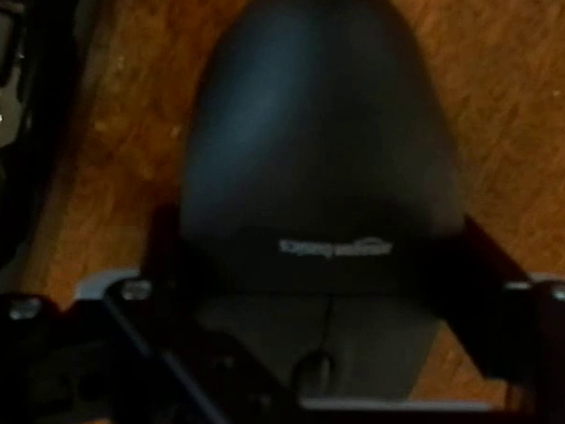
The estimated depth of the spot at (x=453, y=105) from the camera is 17 cm.
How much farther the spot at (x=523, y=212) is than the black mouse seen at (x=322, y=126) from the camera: 5 cm.
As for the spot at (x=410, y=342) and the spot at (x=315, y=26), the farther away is the spot at (x=410, y=342).
